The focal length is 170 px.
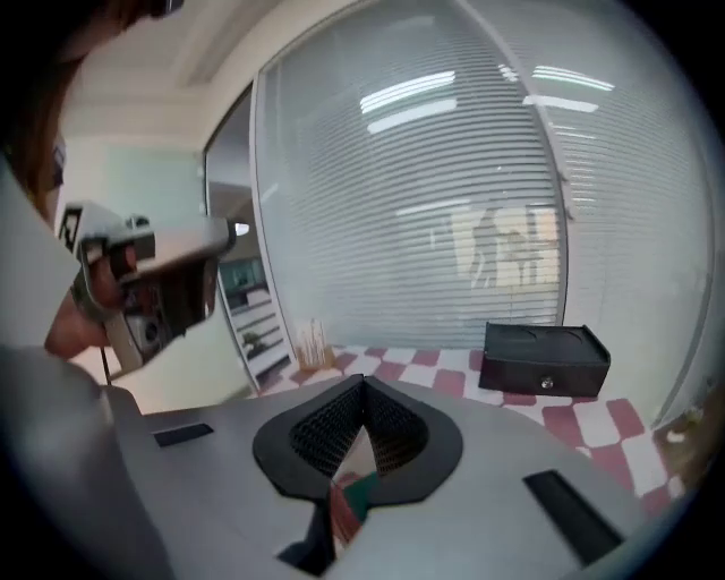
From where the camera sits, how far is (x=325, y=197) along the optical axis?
561 millimetres

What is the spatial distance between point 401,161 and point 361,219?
8.63 inches

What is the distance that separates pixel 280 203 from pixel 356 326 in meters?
0.603

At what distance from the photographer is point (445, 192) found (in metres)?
0.414

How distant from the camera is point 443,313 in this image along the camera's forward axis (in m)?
0.507

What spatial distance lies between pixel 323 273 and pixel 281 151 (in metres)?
0.574

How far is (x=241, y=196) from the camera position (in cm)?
156.6

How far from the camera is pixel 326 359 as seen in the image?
0.459 meters

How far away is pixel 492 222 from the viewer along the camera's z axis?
1.249 feet

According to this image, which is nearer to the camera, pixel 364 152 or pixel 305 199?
pixel 364 152

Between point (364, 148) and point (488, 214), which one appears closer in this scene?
point (488, 214)

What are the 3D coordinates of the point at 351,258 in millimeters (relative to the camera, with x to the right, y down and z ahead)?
(-41, -108, 584)

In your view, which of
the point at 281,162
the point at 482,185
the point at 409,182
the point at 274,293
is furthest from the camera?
the point at 274,293

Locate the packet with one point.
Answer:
[354, 497]

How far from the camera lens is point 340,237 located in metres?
0.580

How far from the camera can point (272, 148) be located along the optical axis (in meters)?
0.586

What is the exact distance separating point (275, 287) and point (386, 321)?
21.34 inches

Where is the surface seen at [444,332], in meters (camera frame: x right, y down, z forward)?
(0.260, 0.137, 0.511)
